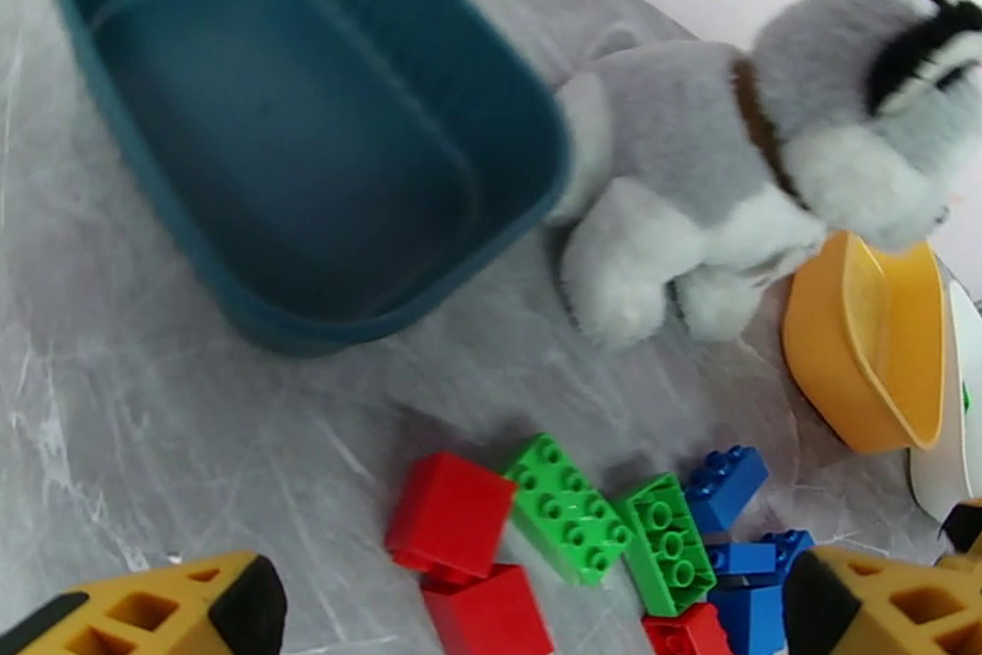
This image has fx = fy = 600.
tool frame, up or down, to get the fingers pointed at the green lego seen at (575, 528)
down

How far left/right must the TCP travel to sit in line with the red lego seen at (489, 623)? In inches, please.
left 0.7 inches

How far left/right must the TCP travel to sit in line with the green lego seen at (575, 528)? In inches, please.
right 0.5 inches

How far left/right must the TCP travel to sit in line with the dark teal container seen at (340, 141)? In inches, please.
left 3.6 inches

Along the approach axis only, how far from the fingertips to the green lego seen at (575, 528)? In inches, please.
roughly 4.0 inches

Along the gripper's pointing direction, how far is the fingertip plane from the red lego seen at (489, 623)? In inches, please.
roughly 2.2 inches

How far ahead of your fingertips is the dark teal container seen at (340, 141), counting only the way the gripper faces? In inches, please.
roughly 7.9 inches

